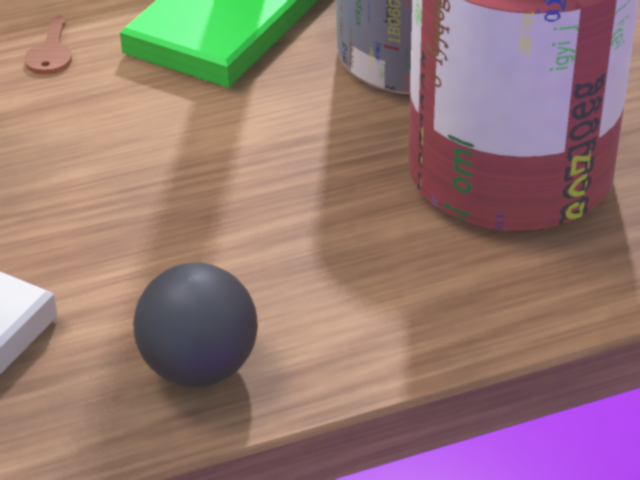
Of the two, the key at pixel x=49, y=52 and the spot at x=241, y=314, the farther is the key at pixel x=49, y=52.
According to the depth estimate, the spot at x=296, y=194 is 612 mm from the camera.
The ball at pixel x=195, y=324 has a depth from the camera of 506 mm.
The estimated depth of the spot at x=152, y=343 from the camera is 511 mm.
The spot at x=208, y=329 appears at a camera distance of 507 mm.
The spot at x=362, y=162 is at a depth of 627 mm.
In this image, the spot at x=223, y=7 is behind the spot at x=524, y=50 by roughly 158 mm.
